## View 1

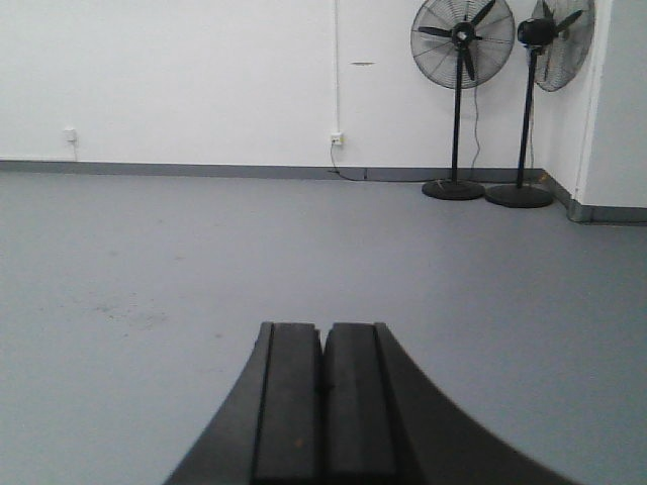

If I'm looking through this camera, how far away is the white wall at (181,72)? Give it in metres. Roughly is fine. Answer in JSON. {"value_m": 3.4}
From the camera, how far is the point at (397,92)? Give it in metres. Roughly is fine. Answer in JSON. {"value_m": 3.3}
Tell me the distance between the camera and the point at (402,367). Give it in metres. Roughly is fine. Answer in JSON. {"value_m": 0.1}
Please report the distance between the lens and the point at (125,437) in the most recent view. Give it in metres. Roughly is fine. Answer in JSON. {"value_m": 1.3}
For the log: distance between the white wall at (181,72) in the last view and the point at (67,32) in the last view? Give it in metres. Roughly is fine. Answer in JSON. {"value_m": 0.8}
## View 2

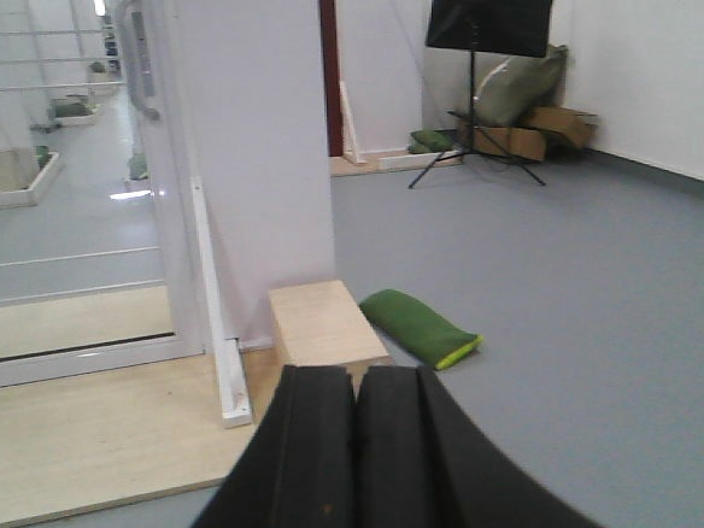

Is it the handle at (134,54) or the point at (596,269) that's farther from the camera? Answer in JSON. {"value": "point at (596,269)"}
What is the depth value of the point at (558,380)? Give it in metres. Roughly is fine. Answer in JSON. {"value_m": 1.7}
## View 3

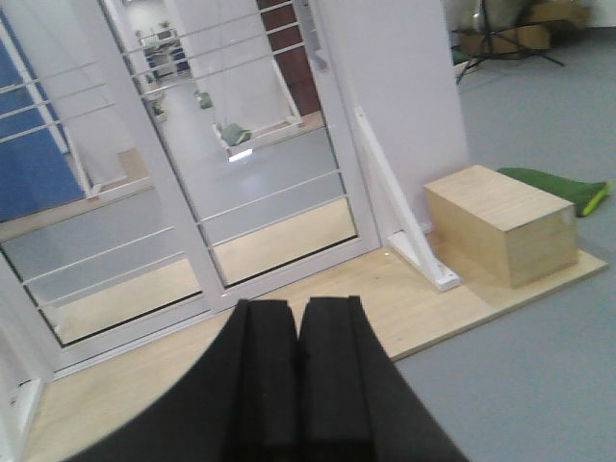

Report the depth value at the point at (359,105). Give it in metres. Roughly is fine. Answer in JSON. {"value_m": 1.7}
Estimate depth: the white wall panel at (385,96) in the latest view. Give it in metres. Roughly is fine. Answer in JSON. {"value_m": 1.7}
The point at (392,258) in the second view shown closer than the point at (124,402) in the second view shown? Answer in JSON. {"value": false}
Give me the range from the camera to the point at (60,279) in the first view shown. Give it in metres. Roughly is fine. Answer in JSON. {"value_m": 2.2}
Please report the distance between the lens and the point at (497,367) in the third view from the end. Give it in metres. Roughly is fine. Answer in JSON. {"value_m": 1.6}
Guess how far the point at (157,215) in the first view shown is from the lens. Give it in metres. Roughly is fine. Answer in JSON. {"value_m": 2.9}
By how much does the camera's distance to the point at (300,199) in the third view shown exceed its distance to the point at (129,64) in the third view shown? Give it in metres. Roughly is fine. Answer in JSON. {"value_m": 0.3}
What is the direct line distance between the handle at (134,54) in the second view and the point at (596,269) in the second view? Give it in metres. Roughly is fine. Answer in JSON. {"value_m": 1.9}
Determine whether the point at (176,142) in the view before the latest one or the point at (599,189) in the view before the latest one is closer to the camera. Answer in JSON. {"value": "point at (176,142) in the view before the latest one"}
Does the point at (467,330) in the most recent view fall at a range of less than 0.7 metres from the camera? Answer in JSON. {"value": false}
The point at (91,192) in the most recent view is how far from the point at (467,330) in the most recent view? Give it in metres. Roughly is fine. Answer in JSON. {"value_m": 1.2}
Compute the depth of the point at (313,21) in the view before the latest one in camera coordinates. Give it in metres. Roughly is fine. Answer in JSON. {"value_m": 1.6}
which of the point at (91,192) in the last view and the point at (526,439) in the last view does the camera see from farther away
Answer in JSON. {"value": "point at (91,192) in the last view"}
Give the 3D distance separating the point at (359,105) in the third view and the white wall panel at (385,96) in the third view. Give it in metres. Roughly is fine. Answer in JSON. {"value_m": 0.1}
